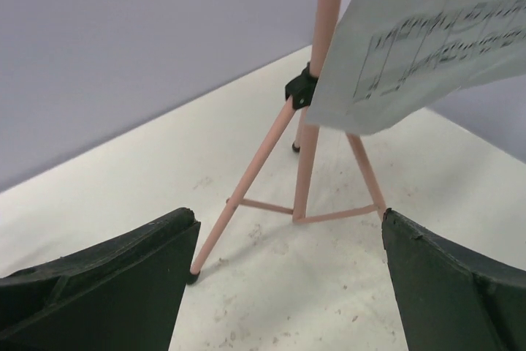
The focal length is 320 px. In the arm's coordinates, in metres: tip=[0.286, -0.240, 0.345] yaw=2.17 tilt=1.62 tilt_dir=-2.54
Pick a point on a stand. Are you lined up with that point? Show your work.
Stand: pixel (301, 87)
Spot straight below the gripper: below the image
Gap right in the image ≈ 0.008 m
Gap up in the image ≈ 0.175 m
Image right, in the arm's axes = (cos(yaw), sin(yaw)) = (cos(2.17), sin(2.17)) = (-0.564, 0.826)
Image up, in the arm's axes = (-sin(yaw), cos(yaw)) = (-0.826, -0.564)
Move = gap right × image right + gap up × image up = 0.008 × (-0.564, 0.826) + 0.175 × (-0.826, -0.564) = (-0.149, -0.092) m
Goal = tip + move = (0.286, -0.240) + (-0.149, -0.092) = (0.137, -0.332) m
Distance to move = √((-0.149)² + (-0.092)²) = 0.175 m
Lined up (within 0.02 m)? 0.175 ≥ 0.02, so no
